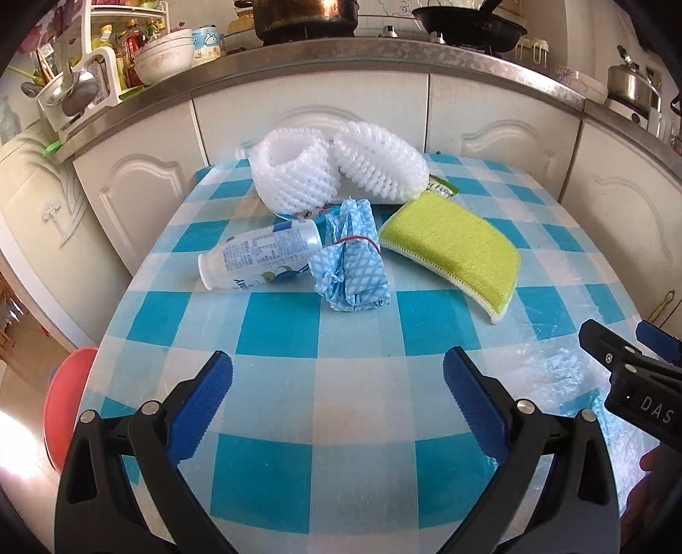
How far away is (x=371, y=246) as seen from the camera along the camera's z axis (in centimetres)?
18.7

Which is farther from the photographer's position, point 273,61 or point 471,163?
point 471,163

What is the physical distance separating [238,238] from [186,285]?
0.078 m

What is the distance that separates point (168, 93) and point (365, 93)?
1.116ft

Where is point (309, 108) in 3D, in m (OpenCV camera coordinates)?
(-0.046, -0.283, 0.369)

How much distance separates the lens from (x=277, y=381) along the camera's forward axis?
15.1cm

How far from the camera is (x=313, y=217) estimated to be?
0.244m

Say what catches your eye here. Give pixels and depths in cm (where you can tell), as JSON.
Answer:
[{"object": "red basin", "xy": [64, 405]}, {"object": "steel counter", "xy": [341, 60], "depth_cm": 29.1}, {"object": "yellow-green sponge", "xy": [456, 252], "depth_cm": 19.2}, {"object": "blue-and-white checked table", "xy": [341, 418], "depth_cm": 13.4}, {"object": "white plastic bottle", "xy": [260, 256], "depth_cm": 18.0}]

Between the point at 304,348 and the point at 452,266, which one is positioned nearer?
the point at 304,348

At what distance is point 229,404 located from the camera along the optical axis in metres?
0.138

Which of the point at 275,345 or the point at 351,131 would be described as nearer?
the point at 275,345

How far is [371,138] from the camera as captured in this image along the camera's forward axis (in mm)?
203

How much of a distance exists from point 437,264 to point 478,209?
149 mm

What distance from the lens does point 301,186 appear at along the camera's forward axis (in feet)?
0.691

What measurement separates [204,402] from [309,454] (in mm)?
72

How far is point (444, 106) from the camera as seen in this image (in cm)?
36.0

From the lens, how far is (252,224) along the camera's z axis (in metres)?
0.270

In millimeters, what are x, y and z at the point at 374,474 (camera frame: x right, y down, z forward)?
(20, 105, 109)
